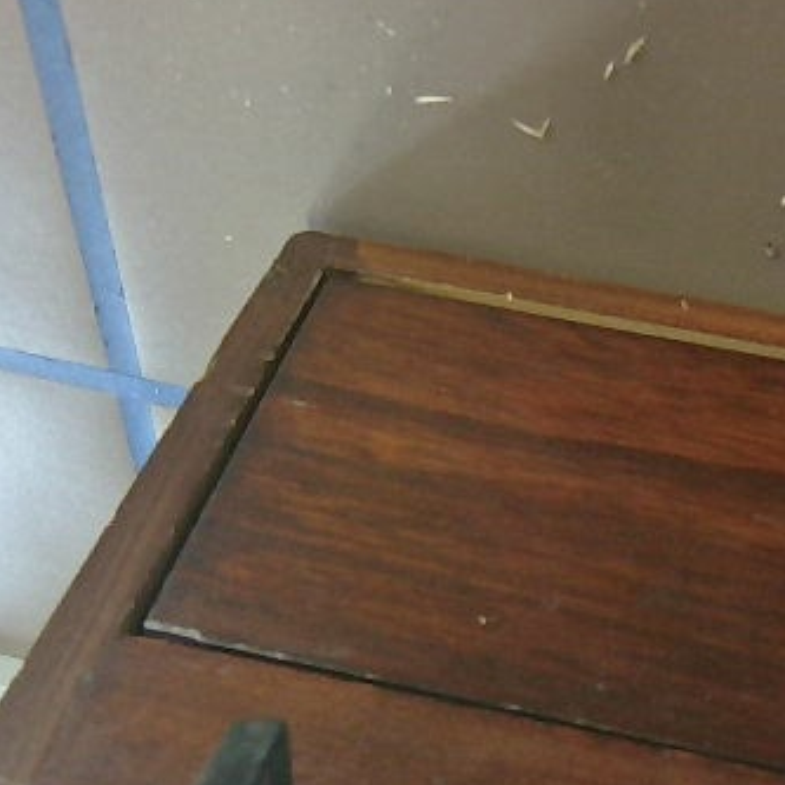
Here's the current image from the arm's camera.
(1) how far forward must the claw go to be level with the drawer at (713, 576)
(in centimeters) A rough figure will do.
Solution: 5 centimeters along the approach axis.
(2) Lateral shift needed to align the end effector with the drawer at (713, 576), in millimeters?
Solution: Just about 19 millimeters to the right.
